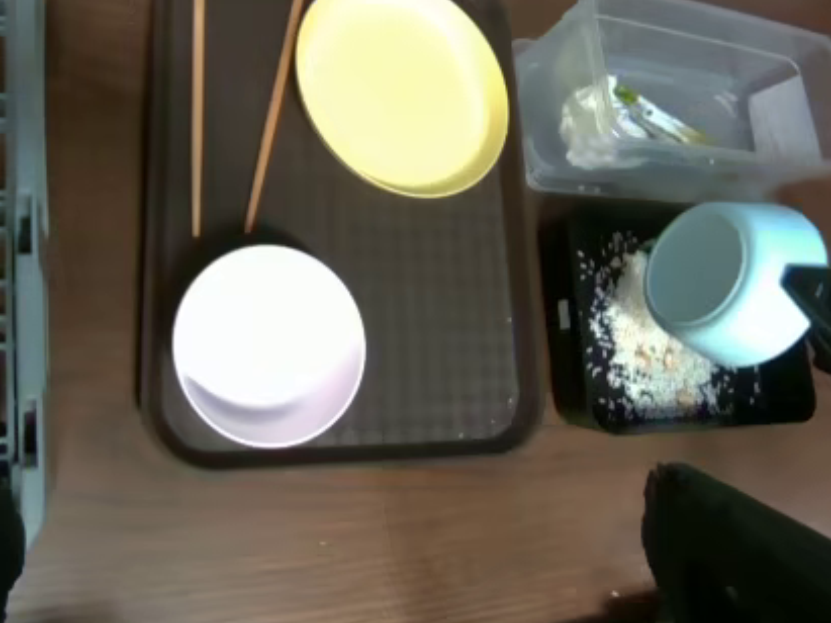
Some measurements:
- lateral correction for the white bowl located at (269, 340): left
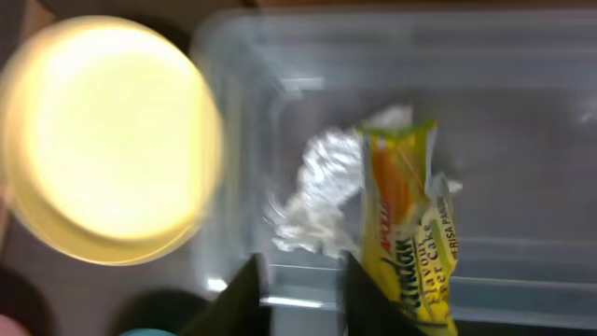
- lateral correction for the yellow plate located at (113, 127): left
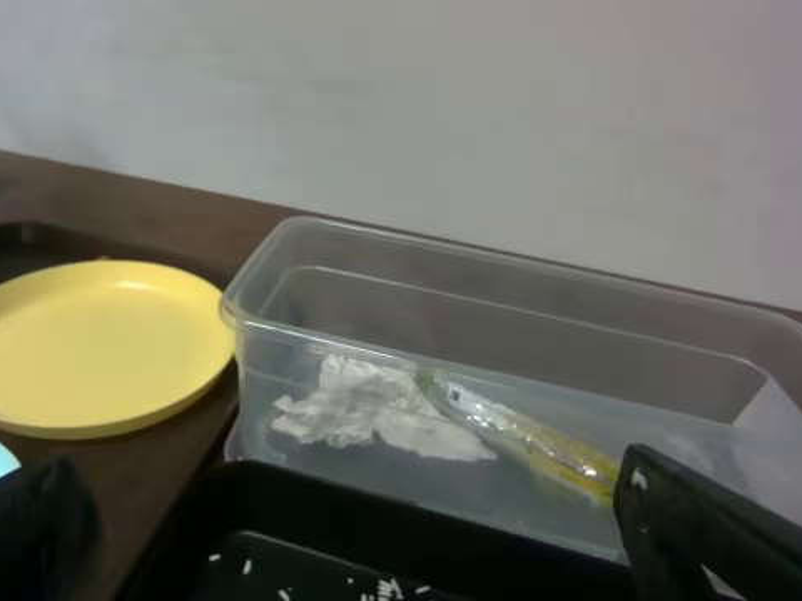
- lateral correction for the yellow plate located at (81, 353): left
